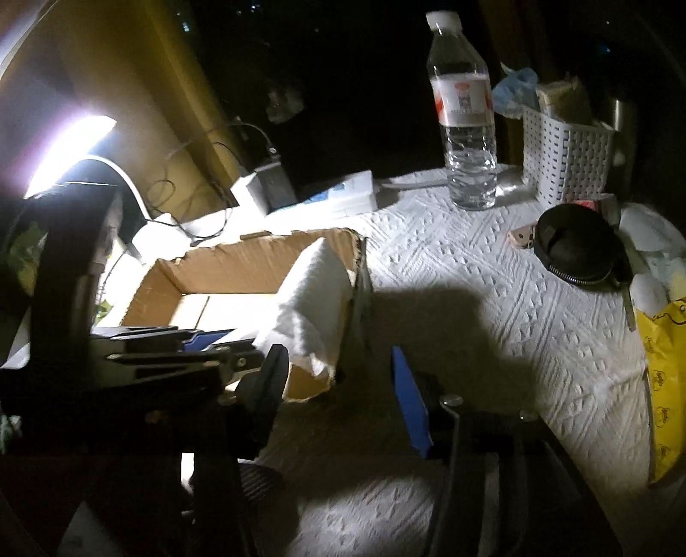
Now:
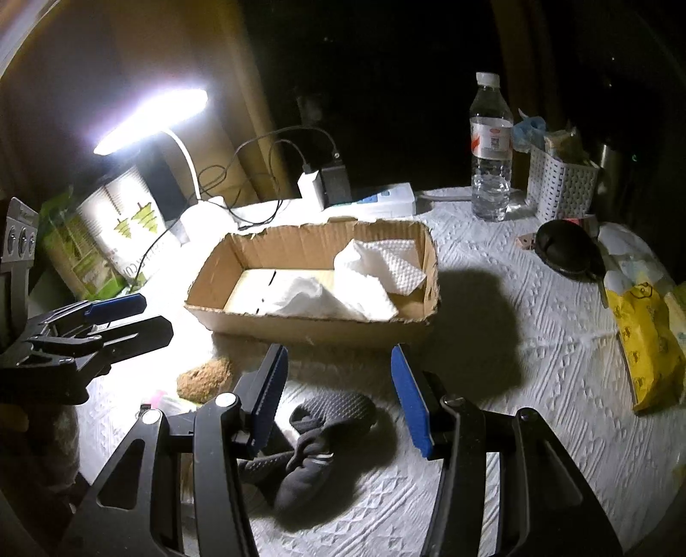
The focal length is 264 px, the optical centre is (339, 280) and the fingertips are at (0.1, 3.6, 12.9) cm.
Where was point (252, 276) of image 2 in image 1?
[187, 302]
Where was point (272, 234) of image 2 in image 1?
[194, 257]
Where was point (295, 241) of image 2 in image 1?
[216, 262]
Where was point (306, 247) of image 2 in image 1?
[228, 268]
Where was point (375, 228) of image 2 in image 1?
[294, 242]
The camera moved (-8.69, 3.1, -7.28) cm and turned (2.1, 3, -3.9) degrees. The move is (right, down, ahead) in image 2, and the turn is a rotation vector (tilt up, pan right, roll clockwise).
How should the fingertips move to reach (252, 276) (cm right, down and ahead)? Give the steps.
Match in image 1: (187, 302)
Lens distortion: too large to triangulate
Estimated depth ≈ 35.8 cm
Right of the camera ≈ -12.4 cm
Down from the camera ≈ -0.6 cm
From the fingertips = (right, down, depth) - fingertips = (-12.4, -0.6, 35.8) - (0.1, 3.6, 12.9) = (-12.5, -4.2, 22.9) cm
Between the fingers? no
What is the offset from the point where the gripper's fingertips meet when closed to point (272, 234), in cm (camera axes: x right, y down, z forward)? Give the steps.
Match in image 1: (194, 257)
Lens distortion: too large to triangulate
Estimated depth ≈ 32.2 cm
Right of the camera ≈ -8.5 cm
Down from the camera ≈ -5.8 cm
From the fingertips = (right, down, depth) - fingertips = (-8.5, -5.8, 32.2) - (0.1, 3.6, 12.9) = (-8.6, -9.4, 19.3) cm
Between the fingers? no
